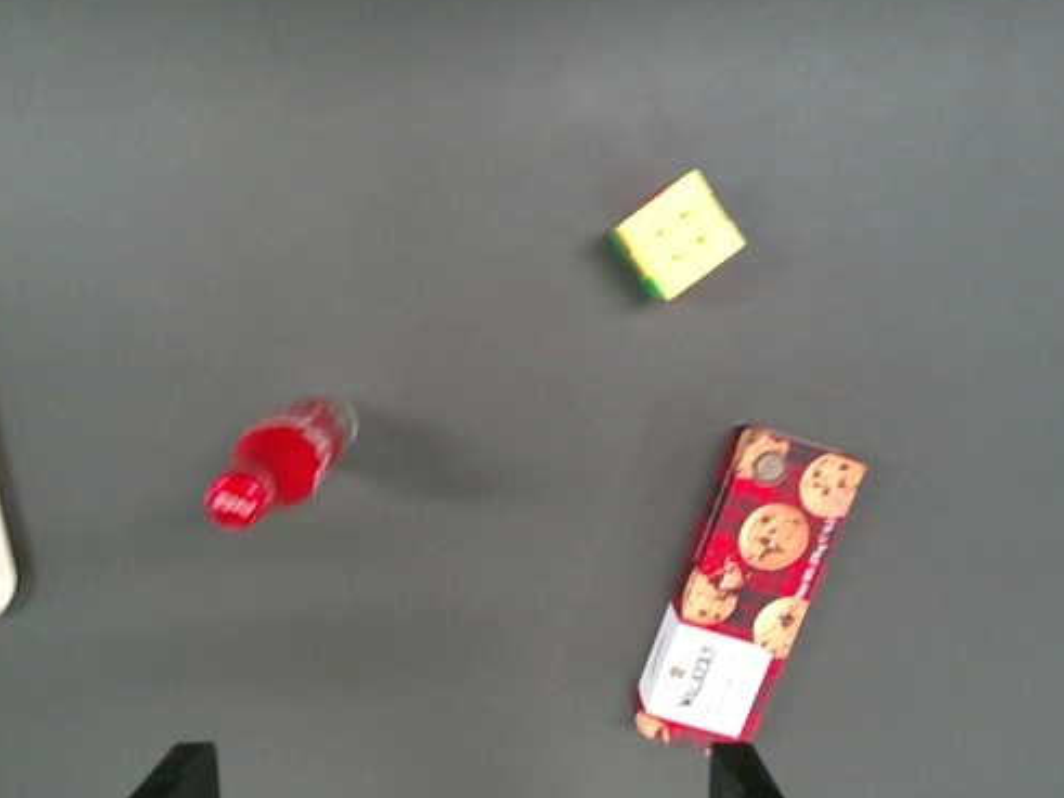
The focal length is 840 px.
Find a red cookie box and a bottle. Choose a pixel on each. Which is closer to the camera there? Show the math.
Red cookie box: at (785, 493), depth ≈ 56.9 cm
Bottle: at (284, 458), depth ≈ 46.6 cm
Compare the depths: 46.6 < 56.9
Closer: bottle
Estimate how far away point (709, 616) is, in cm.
59.1
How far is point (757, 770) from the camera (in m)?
0.12
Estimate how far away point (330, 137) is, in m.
0.55
